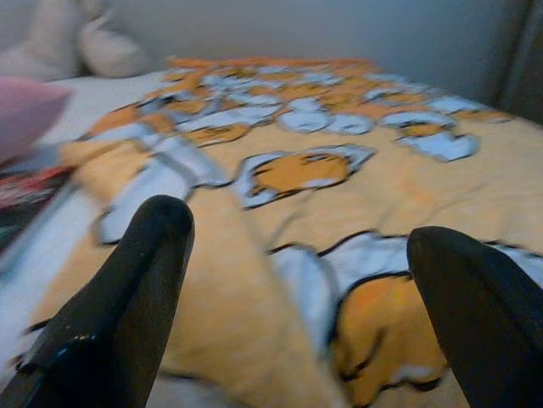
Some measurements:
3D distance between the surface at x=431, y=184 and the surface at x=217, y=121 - 43 centimetres.
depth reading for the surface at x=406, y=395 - 32 centimetres.
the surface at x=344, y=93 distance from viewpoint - 88 centimetres.
